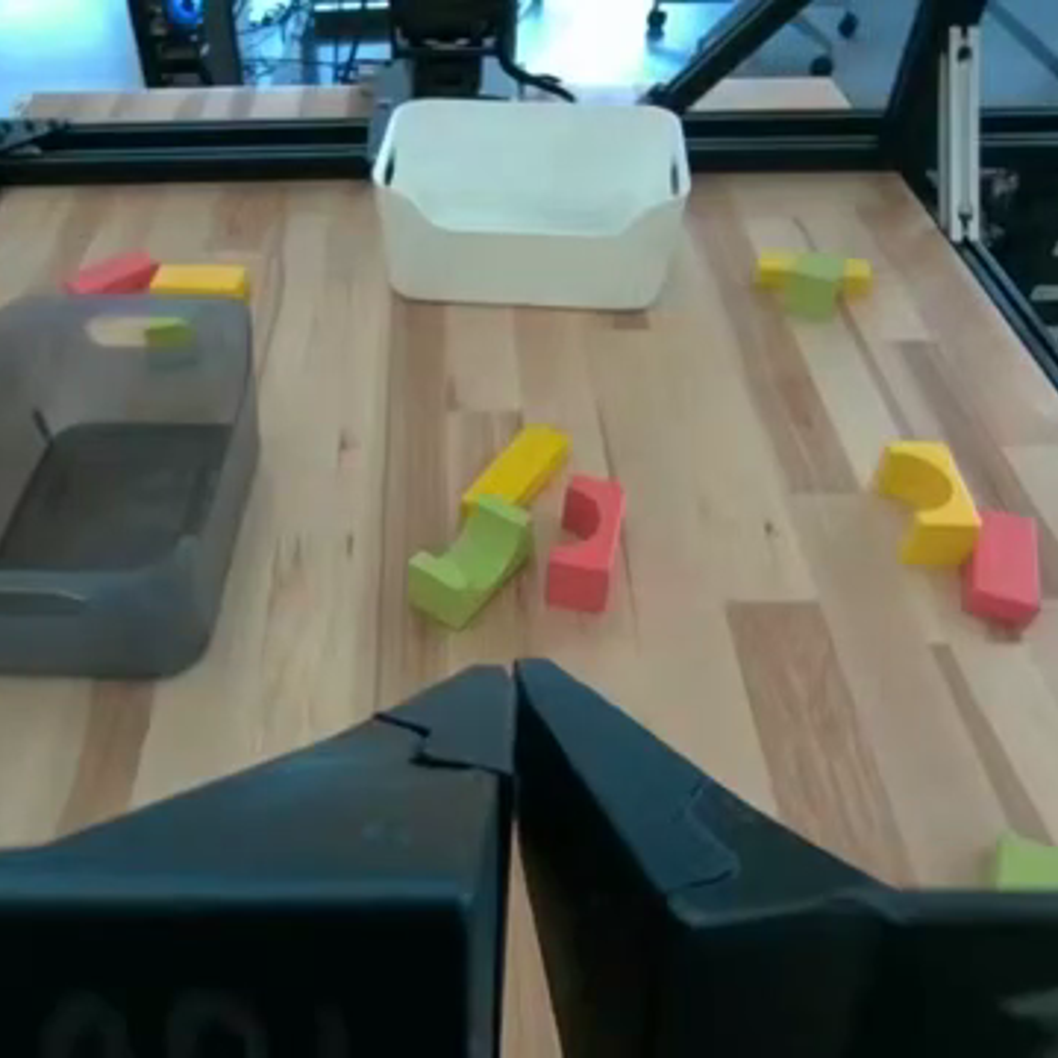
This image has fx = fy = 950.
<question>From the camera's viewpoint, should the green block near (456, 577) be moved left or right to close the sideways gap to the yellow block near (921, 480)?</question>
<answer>right</answer>
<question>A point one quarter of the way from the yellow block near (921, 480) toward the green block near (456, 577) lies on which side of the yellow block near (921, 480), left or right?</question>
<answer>left</answer>
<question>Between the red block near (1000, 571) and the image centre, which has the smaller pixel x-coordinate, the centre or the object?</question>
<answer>the centre</answer>
